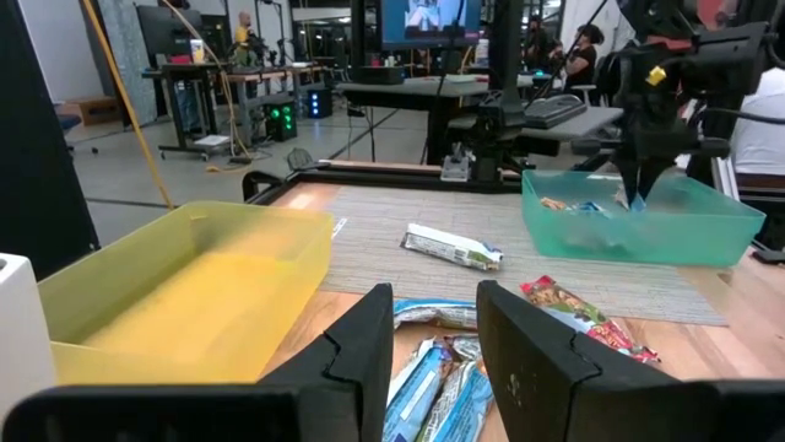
1. Measure the gap from the fingertips to the yellow tray at <173, 308>. No need to be exact.
15 in
